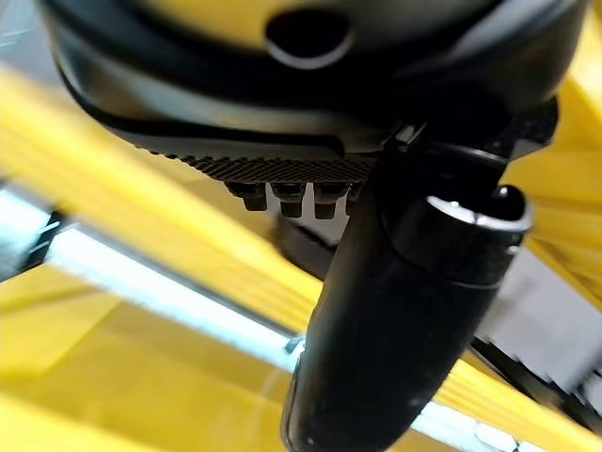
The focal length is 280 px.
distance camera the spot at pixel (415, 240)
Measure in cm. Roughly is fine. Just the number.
6
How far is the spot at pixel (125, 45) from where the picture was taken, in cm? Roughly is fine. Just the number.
4
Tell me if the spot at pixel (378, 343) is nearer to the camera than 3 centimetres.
no
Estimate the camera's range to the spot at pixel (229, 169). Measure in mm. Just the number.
85
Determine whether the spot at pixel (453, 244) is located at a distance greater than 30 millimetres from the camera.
yes
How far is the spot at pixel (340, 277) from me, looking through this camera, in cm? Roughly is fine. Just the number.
8
